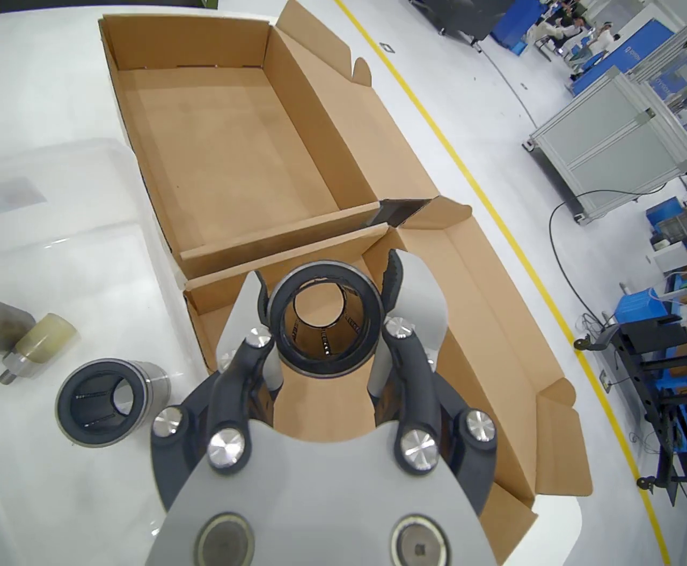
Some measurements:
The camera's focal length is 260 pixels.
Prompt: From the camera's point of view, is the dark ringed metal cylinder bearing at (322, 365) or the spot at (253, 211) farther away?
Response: The spot at (253, 211)

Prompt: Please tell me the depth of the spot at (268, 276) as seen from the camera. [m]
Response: 0.244m

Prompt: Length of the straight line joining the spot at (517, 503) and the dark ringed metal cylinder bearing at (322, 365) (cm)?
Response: 29.6cm

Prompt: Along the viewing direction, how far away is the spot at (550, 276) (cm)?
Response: 164.1cm

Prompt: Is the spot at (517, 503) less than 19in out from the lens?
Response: Yes

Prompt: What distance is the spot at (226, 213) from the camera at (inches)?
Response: 11.5in

